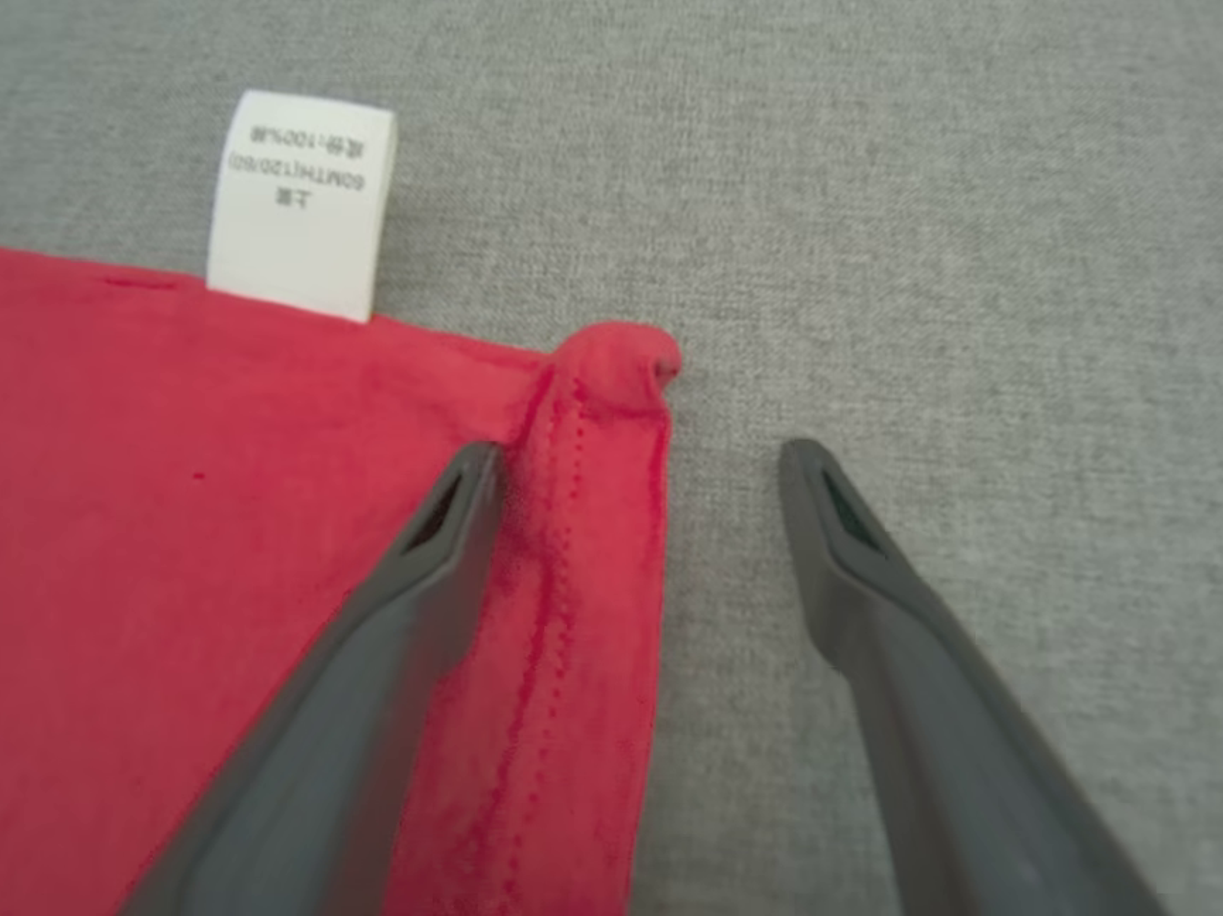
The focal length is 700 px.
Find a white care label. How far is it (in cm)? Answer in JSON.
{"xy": [304, 204], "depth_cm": 10.6}
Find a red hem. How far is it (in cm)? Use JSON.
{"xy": [586, 522], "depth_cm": 9.5}
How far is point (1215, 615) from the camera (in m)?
0.092
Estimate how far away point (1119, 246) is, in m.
0.121
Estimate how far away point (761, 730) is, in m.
0.086
